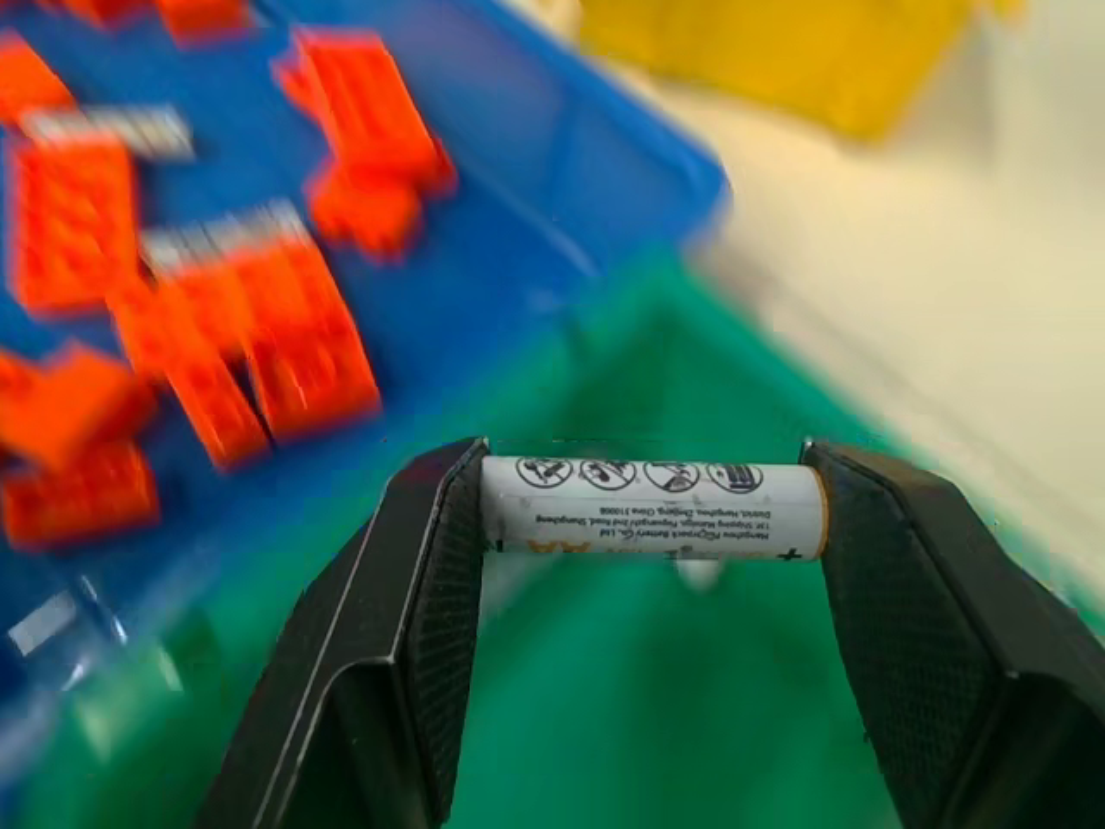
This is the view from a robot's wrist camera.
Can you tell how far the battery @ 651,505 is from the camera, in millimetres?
90 millimetres
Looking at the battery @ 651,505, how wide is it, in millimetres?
12 millimetres
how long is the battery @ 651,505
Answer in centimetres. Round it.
5 centimetres
